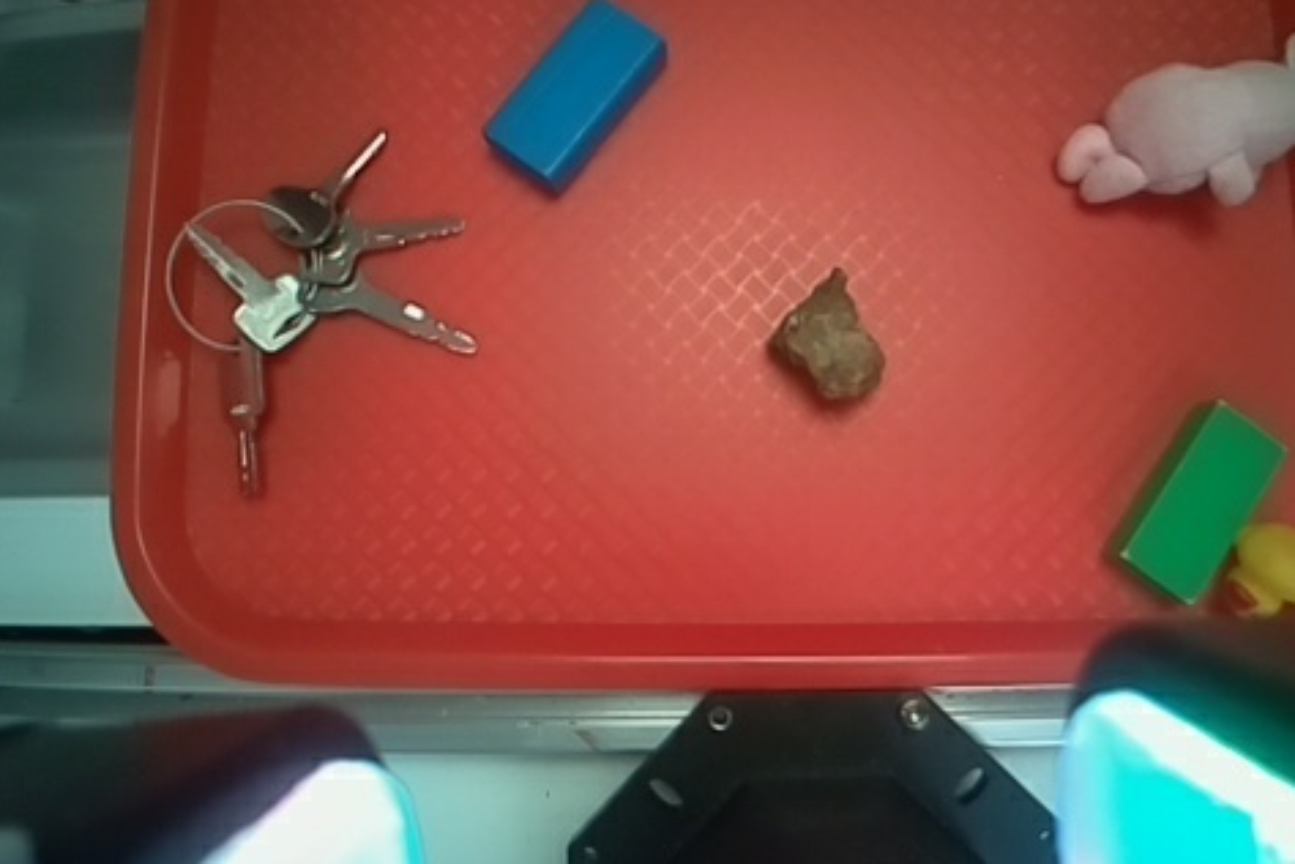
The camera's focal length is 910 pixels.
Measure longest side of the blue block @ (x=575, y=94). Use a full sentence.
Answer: The maximum extent of the blue block @ (x=575, y=94) is roughly 63 mm.
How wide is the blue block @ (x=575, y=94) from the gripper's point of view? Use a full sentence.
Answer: The blue block @ (x=575, y=94) is roughly 32 mm across.
